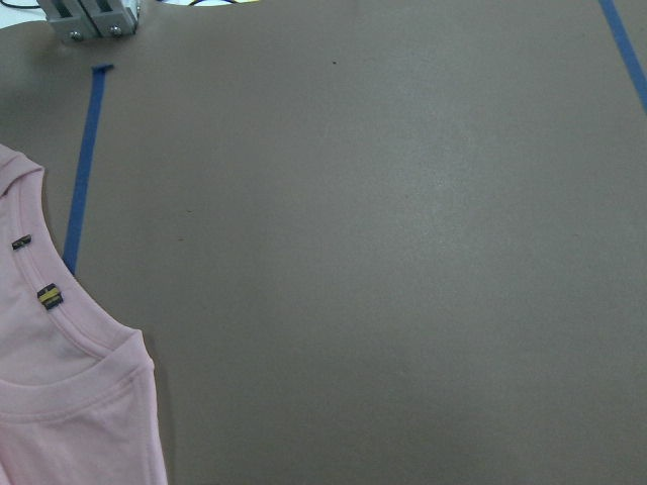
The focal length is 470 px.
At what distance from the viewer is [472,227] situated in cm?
29.6

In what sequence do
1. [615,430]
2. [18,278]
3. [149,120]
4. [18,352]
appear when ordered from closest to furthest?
[615,430] → [18,352] → [18,278] → [149,120]

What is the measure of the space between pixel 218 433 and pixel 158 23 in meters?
0.33

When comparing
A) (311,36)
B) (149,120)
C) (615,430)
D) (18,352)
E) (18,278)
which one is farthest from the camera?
(311,36)

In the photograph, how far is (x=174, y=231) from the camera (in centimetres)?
31.0

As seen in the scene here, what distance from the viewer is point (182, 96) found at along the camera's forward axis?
357 millimetres

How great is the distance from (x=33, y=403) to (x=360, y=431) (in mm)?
188

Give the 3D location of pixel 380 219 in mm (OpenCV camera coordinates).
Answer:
(36, -14, 303)

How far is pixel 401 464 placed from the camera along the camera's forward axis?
0.24 meters

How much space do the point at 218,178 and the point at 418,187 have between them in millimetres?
136

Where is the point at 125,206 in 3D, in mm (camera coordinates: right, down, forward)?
(-136, -24, 320)

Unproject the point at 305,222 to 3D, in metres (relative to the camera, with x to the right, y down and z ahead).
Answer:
(-0.012, -0.012, 0.305)

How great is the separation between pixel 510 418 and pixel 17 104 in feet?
1.35

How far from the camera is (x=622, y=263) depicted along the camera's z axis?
0.917ft

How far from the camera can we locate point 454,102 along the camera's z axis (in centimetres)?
33.7

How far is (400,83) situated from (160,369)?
0.841 feet

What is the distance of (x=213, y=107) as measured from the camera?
350 millimetres

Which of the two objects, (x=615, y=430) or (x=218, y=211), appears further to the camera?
(x=218, y=211)

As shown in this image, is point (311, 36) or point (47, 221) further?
point (311, 36)

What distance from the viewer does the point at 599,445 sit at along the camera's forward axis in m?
0.24

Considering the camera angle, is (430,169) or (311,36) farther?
(311,36)

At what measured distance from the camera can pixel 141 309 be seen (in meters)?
0.29

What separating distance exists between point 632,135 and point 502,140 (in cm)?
8.6
